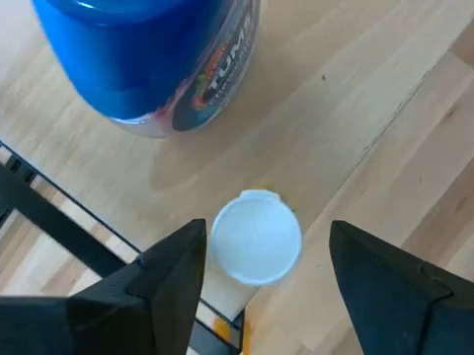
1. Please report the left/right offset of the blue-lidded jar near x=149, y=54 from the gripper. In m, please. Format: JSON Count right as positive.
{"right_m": -0.031}
